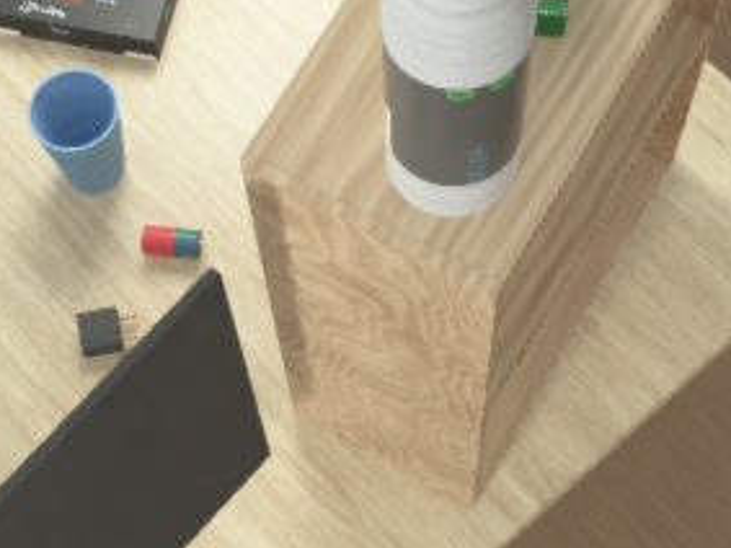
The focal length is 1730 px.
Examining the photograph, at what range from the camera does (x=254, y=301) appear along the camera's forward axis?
1485 millimetres

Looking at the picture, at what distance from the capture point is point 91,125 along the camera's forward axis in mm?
1523

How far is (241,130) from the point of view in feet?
5.080

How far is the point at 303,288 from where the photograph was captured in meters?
1.145

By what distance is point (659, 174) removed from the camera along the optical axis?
1.509m

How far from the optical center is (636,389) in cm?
144.5

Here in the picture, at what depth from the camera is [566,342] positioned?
145.3cm

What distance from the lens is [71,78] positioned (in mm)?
1460
